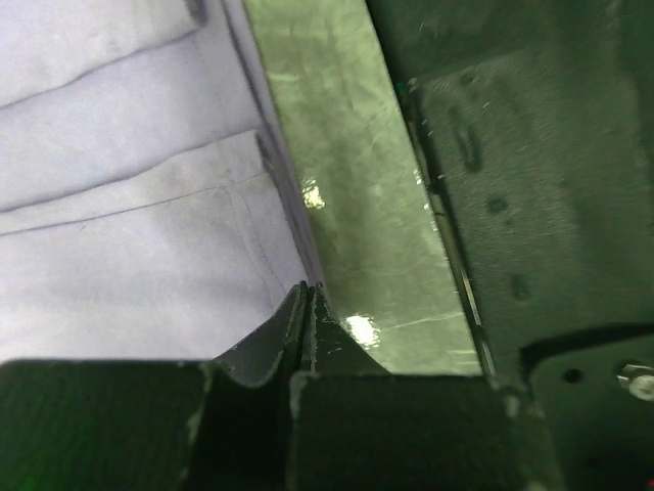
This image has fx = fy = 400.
the spot at pixel <393, 248> z-depth	15.5 cm.
the spot at pixel <464, 447>-to-spot at pixel <68, 125> depth gap	13.3 cm.
lens-to-spot at pixel <591, 469> distance	16.0 cm.
the spot at pixel <265, 226> depth (from camera)	16.1 cm.
